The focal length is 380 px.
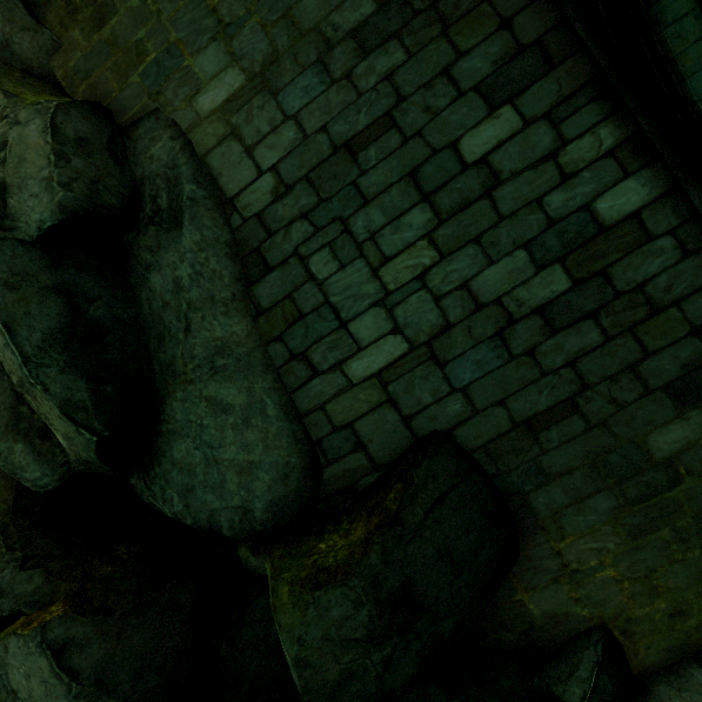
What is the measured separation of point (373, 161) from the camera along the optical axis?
18.0 feet

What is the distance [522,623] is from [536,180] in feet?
21.2

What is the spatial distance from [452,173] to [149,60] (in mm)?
5174

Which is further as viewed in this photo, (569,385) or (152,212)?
(152,212)

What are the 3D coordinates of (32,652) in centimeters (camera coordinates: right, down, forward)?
(-472, 446, 572)

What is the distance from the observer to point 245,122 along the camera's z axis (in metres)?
5.80

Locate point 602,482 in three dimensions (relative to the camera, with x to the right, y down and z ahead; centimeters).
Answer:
(356, 186, 531)

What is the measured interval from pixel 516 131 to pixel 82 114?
645cm

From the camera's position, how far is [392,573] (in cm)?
458

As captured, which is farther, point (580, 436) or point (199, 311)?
point (199, 311)

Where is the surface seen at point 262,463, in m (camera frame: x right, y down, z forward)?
(-1.38, 1.77, 5.94)

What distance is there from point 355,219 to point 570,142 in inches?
121

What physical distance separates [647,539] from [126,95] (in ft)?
34.1

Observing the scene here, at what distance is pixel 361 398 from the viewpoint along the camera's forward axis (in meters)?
5.84

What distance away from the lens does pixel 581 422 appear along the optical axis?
208 inches

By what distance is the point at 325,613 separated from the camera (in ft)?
14.4

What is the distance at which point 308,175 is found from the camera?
5.69 meters

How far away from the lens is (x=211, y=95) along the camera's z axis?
19.2 ft

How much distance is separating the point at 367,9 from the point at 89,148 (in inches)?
182

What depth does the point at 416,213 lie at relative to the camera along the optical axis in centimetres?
545
